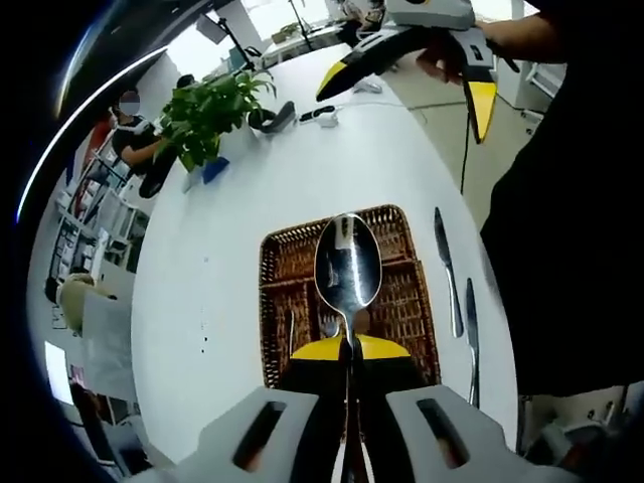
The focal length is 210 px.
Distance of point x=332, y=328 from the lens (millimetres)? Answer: 317 millimetres
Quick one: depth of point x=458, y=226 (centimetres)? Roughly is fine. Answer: 33 centimetres
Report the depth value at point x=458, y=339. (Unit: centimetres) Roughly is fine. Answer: 27 centimetres
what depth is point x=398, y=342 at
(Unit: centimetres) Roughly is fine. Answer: 29 centimetres
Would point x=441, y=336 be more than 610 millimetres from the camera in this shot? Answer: No
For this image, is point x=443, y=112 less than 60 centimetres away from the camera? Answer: No
